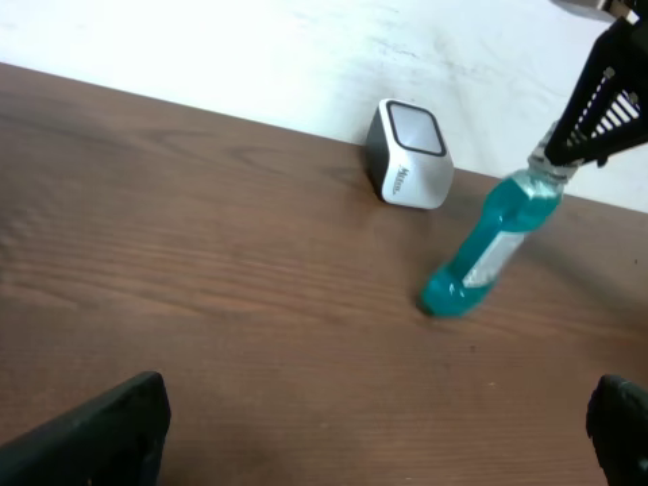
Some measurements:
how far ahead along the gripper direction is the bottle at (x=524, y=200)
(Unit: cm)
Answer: 21.9cm more.
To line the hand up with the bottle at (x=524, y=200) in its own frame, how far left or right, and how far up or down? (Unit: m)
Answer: It's 0.104m to the right and 0.036m down in the gripper's frame.
